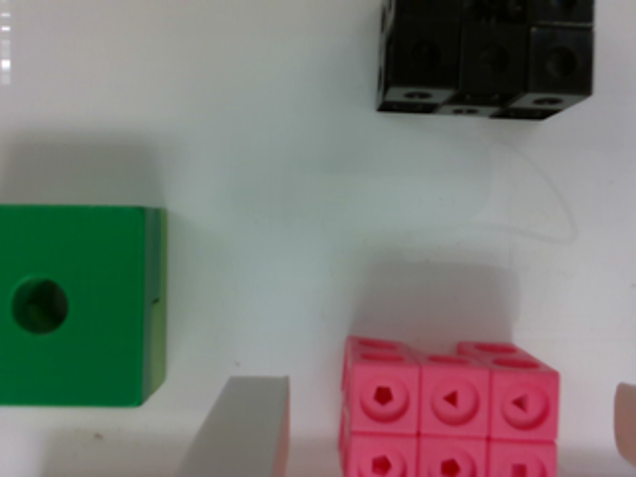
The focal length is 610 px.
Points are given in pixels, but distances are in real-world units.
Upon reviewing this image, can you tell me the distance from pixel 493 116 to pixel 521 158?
0.057 feet

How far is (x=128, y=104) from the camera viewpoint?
0.661 feet

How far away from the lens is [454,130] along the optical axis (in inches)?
7.98

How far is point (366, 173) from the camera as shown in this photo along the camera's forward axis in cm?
20.2

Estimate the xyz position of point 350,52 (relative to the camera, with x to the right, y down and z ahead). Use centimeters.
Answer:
(1.0, -6.1, 20.3)

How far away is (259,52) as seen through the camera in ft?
0.66

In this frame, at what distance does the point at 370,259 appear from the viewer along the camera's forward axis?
202 mm

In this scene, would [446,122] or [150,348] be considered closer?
[150,348]

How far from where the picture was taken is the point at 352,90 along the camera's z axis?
0.665 ft

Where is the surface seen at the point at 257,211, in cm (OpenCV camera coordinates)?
(-2.1, -0.9, 20.2)

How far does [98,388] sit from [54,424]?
0.04 m

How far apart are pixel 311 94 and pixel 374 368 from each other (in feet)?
0.30

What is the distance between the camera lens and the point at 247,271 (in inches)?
7.93

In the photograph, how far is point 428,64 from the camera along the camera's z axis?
0.17 m

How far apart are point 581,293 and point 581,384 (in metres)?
0.03

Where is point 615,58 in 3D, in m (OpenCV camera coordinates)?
(0.098, -0.059, 0.204)

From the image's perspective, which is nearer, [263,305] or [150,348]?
[150,348]

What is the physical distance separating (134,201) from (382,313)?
3.53 inches

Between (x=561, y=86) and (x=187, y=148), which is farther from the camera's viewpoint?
(x=187, y=148)

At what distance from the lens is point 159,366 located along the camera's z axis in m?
0.19

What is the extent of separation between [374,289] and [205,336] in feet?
0.19
